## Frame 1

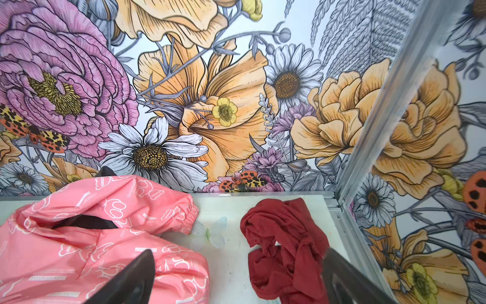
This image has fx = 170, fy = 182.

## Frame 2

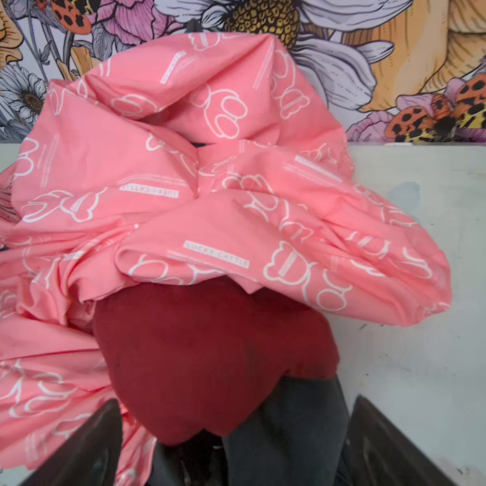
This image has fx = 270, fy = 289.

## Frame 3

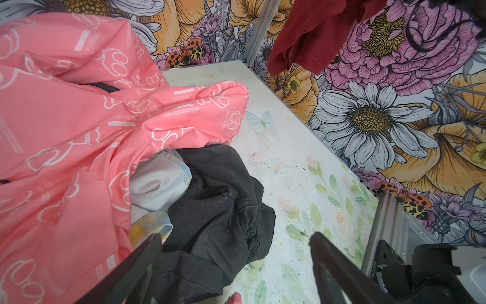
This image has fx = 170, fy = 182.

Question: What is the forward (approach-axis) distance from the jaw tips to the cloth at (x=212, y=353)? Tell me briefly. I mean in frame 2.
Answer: Approx. 5.5 cm.

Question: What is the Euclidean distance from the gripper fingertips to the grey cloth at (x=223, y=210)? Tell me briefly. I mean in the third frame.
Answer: Around 18.4 cm to the grey cloth at (x=223, y=210).

